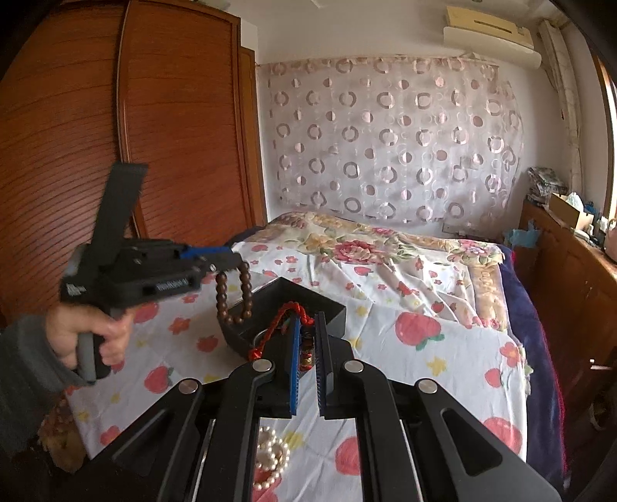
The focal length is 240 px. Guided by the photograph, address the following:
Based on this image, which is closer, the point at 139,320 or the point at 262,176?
the point at 139,320

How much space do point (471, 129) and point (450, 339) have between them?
186.9 cm

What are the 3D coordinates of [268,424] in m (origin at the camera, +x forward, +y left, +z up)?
(0.219, 0.044, -0.184)

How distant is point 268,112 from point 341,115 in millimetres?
718

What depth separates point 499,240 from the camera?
1470 mm

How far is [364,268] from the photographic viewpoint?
1008mm

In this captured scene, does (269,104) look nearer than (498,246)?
No

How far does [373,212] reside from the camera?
6.704ft

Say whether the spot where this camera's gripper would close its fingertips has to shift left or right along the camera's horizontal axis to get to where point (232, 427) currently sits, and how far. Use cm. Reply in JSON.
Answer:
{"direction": "left", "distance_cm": 2.1}

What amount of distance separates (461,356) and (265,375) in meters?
0.32

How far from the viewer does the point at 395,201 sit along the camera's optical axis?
1.91 metres

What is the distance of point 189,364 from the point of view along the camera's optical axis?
29.2cm

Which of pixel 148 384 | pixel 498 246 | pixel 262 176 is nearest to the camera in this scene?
pixel 148 384

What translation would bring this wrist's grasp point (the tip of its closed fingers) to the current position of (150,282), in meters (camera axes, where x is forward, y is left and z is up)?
(0.011, 0.111, 0.021)

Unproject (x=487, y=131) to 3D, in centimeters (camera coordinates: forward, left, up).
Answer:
(125.6, -142.0, 101.4)

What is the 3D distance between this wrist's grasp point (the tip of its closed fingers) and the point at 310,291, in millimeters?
218

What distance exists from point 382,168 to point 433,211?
1.865 feet

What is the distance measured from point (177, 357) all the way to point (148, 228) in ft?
2.39

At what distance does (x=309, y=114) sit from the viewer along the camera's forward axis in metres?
1.83

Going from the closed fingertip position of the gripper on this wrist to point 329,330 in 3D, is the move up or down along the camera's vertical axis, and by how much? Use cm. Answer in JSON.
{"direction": "down", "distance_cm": 5.2}

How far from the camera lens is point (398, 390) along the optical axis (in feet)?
0.23

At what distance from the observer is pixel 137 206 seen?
0.73m

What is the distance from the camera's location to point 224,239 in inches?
49.64

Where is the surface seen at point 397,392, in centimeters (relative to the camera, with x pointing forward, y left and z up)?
(7.0, -3.2, -4.6)

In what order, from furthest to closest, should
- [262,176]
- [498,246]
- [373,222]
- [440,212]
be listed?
1. [262,176]
2. [373,222]
3. [440,212]
4. [498,246]

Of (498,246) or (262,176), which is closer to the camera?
(498,246)

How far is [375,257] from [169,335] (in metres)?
0.94
